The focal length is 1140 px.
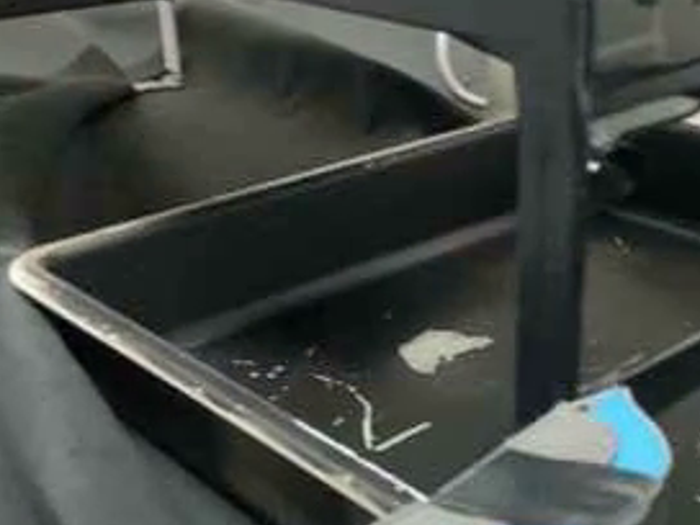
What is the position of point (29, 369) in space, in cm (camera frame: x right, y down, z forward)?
(-8.6, 2.9, 32.3)

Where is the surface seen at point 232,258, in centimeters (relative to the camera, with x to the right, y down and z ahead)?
(-4.1, -0.1, 40.9)

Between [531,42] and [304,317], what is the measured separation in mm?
243

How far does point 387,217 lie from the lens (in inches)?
17.73

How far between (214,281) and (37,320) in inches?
3.05

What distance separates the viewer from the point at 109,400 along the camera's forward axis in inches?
13.20

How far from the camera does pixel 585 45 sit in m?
0.179

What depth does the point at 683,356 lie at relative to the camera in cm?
23.6

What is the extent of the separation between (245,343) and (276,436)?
0.439ft

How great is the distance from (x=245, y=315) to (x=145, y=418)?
9.8 cm

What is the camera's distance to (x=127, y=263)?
1.258 feet

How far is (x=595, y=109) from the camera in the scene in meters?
0.184

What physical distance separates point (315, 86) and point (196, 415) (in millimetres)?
422

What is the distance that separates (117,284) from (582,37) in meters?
0.236

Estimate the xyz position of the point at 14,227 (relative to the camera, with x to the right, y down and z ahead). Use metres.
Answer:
(-0.117, -0.012, 0.421)

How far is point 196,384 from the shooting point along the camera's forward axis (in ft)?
0.970

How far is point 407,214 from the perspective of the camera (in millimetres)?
457

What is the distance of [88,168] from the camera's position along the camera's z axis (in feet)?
1.948
